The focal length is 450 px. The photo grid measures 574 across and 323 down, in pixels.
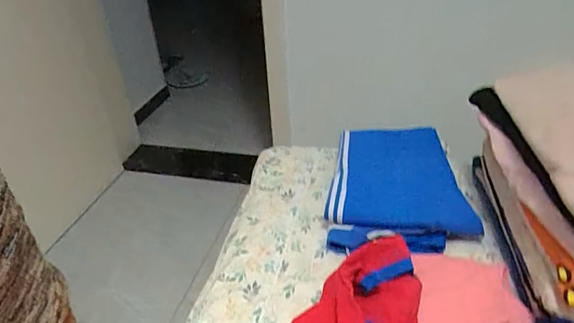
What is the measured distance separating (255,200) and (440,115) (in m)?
0.503

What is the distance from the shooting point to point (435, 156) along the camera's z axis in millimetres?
1052

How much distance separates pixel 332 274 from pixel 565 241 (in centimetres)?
37.5

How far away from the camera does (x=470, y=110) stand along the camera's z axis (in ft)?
3.393

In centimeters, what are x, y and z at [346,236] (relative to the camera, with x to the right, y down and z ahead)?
(12.3, 15.5, 93.0)

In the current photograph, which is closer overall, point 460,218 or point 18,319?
point 18,319

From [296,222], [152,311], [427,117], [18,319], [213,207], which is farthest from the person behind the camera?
[213,207]

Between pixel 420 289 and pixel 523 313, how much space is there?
16.3 cm

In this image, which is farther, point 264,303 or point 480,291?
point 264,303

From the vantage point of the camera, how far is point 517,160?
856mm

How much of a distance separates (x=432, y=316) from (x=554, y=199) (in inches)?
10.89

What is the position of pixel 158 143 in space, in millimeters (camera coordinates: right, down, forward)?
(-747, -106, 2597)

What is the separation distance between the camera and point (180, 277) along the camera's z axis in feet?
5.462

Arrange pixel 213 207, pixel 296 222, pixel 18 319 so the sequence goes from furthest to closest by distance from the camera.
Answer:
pixel 213 207, pixel 296 222, pixel 18 319

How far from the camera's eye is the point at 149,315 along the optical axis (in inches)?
59.75

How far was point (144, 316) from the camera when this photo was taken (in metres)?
1.511

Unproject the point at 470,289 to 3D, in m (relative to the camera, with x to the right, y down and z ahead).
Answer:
(0.319, 0.223, 0.776)

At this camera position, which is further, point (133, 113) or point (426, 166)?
point (133, 113)

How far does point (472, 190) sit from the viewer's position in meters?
1.047

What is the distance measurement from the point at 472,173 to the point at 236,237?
567mm

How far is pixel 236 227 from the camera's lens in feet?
3.442

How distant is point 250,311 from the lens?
31.83 inches

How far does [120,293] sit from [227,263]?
807 millimetres
